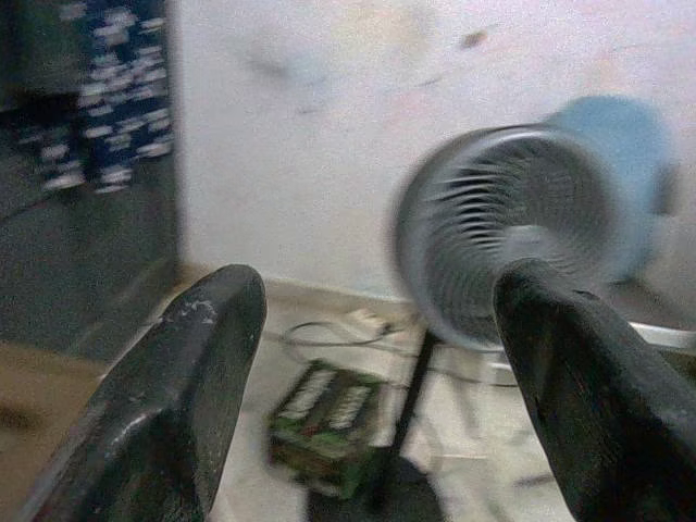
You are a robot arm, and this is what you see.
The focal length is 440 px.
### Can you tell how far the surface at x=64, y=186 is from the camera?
Estimated at 77cm.

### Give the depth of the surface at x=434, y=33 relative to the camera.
Estimated at 104cm.

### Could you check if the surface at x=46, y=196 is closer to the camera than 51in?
yes

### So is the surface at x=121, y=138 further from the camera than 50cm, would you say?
yes

